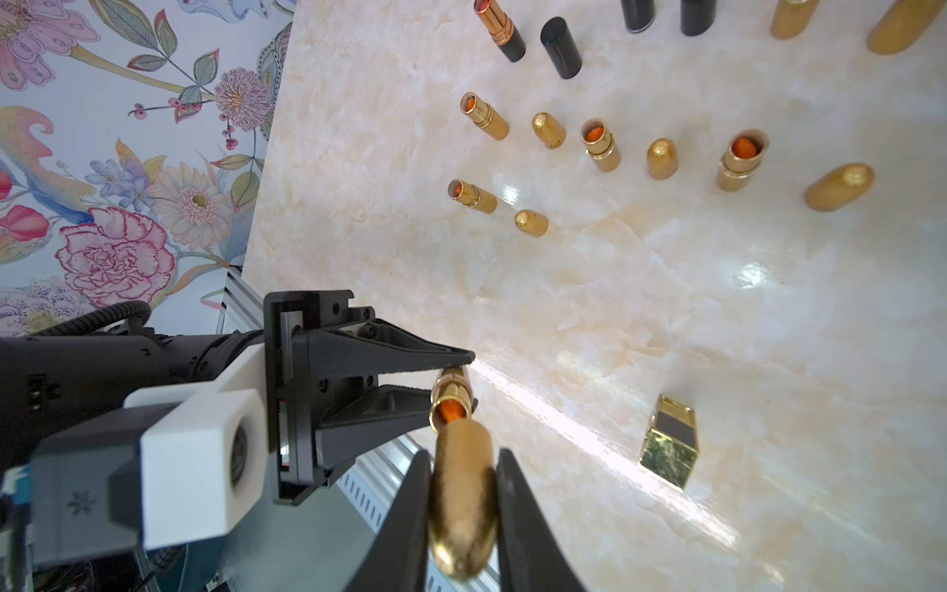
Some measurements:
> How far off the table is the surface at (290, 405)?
about 198 mm
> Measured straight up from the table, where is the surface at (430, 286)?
about 0 mm
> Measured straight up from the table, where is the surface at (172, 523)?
about 255 mm
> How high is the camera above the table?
about 283 mm
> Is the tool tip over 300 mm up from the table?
no
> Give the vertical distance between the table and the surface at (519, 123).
about 0 mm
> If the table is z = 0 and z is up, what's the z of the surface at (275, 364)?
about 201 mm
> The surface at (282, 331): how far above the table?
about 199 mm
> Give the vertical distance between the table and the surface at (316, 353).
about 192 mm
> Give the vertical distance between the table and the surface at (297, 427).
about 196 mm
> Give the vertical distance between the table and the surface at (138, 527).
about 259 mm
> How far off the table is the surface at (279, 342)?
about 199 mm
